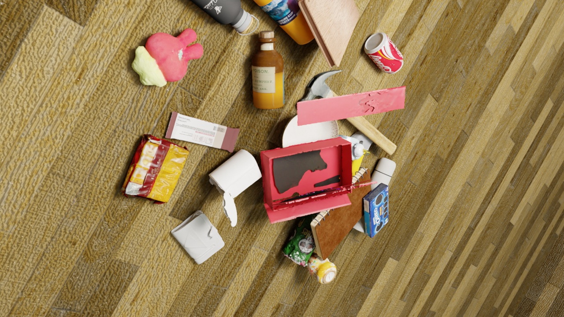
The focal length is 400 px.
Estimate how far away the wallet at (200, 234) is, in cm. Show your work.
Endpoints: (185, 219), (213, 254)
Actual size ≈ 10.1 cm
Size in pixels = √((213 - 185)² + (254 - 219)²) = 45 px
Distance = focal length · actual size / size in pixels = 400 · 10.1 / 45 = 89.8 cm
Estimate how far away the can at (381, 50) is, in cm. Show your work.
Endpoints: (369, 36), (398, 71)
Actual size ≈ 11.5 cm
Size in pixels = √((398 - 369)² + (71 - 36)²) = 45 px
Distance = focal length · actual size / size in pixels = 400 · 11.5 / 45 = 102.2 cm
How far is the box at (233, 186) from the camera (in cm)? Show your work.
Endpoints: (211, 172), (236, 224)
Actual size ≈ 12.3 cm
Size in pixels = √((236 - 211)² + (224 - 172)²) = 58 px
Distance = focal length · actual size / size in pixels = 400 · 12.3 / 58 = 84.8 cm
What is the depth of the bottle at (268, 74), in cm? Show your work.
Endpoints: (266, 30), (269, 109)
Actual size ≈ 16.5 cm
Size in pixels = √((269 - 266)² + (109 - 30)²) = 79 px
Distance = focal length · actual size / size in pixels = 400 · 16.5 / 79 = 83.5 cm
